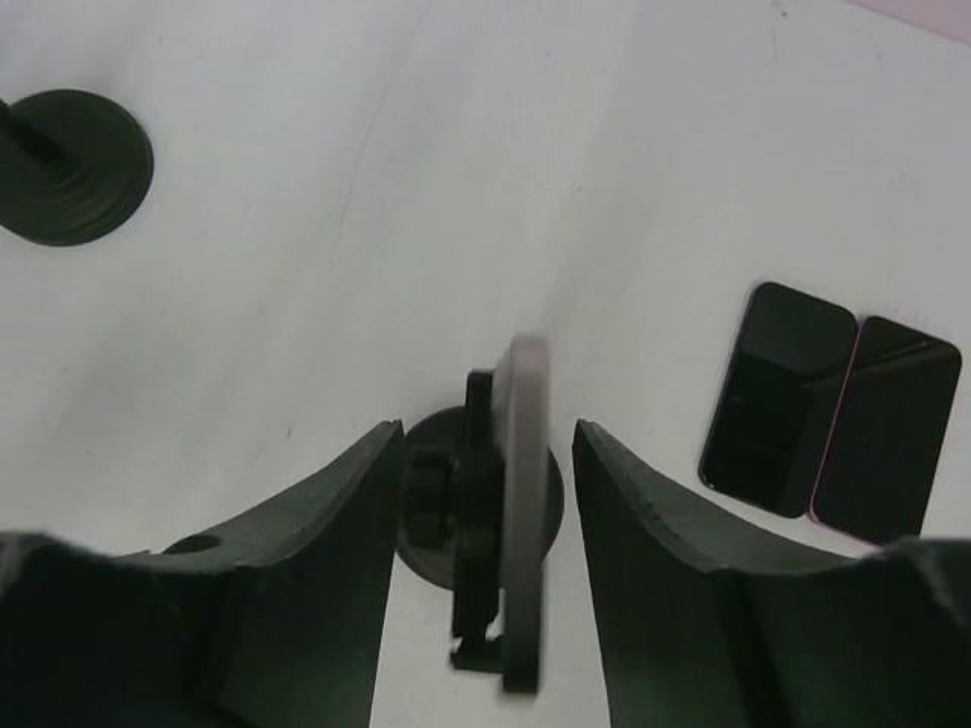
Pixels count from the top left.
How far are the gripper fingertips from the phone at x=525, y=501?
3.5 cm.

